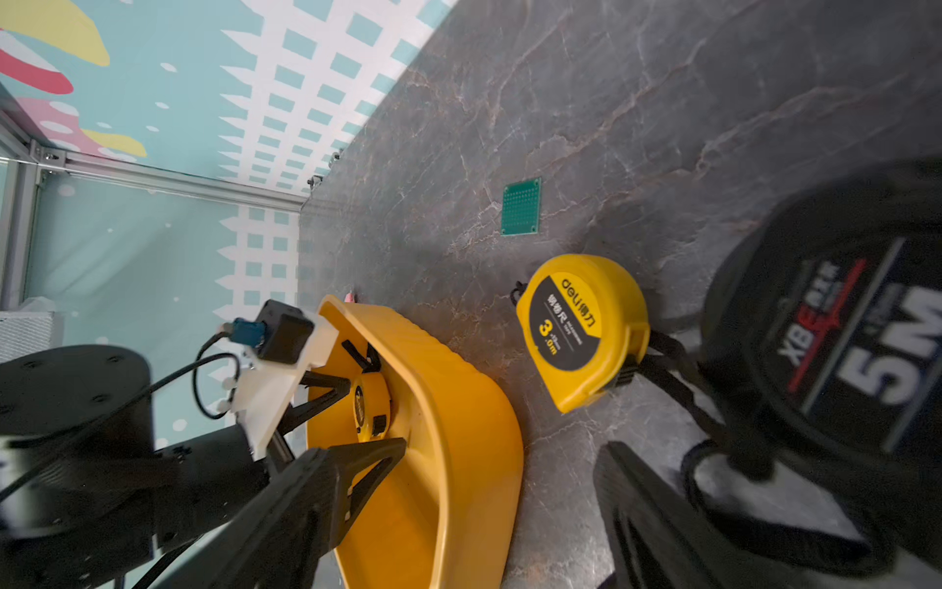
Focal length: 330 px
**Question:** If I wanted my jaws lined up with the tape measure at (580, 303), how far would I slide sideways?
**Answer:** About 47 mm right, I think.

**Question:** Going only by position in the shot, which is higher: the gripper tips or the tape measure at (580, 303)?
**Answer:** The tape measure at (580, 303) is higher in the shot.

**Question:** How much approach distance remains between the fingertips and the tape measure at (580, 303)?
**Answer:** 56 mm forward.

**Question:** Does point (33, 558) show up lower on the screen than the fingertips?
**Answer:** Yes.

